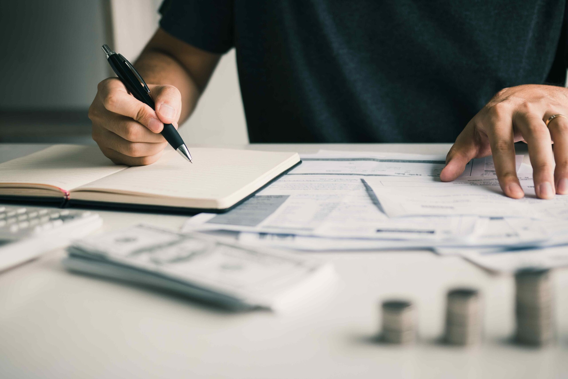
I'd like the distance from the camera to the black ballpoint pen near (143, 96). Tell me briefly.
It's about 54.3 centimetres away.
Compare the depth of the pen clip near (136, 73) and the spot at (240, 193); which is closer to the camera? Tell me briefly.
The spot at (240, 193) is nearer.
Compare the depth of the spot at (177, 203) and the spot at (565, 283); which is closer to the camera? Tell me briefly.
Going with the spot at (565, 283).
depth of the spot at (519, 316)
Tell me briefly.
Somewhere near 29.0 centimetres.
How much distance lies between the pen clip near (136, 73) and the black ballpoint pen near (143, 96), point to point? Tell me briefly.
About 2.5 centimetres apart.
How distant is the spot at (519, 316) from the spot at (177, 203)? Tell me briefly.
24.9 centimetres or so.
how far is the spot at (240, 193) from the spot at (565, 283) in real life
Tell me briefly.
The distance is about 22.7 centimetres.
